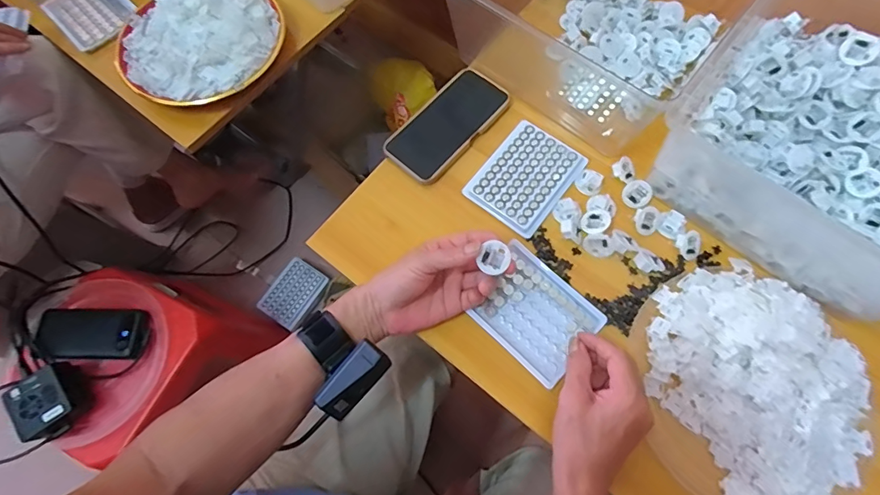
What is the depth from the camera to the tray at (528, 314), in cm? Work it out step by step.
Edges: (507, 245), (603, 327)
Physical span across the view ≈ 13.2 cm
Apparent span = √((603 − 507)² + (327 − 245)²) = 126 px
Focal length ≈ 450 px
Distance from the camera = focal length × physical span / apparent span = 450 × 13.2 / 126 = 47.1 cm
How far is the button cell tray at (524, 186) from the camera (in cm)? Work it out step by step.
Edges: (555, 137), (493, 216)
Physical span across the view ≈ 12.1 cm
Apparent span = √((555 − 493)² + (216 − 137)²) = 100 px
Distance from the camera = focal length × physical span / apparent span = 450 × 12.1 / 100 = 54.5 cm
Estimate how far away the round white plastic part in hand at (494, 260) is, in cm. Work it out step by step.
Edges: (494, 239), (494, 276)
Physical span across the view ≈ 3.6 cm
Apparent span = 276 − 239 = 37 px
Distance from the camera = focal length × physical span / apparent span = 450 × 3.6 / 37 = 43.8 cm
